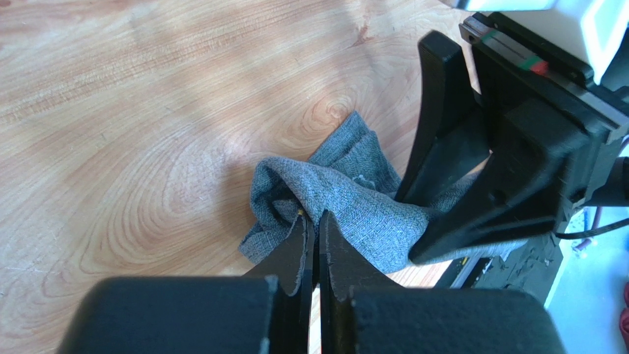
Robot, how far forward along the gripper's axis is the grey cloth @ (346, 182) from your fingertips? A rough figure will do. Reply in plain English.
Approximately 3 cm.
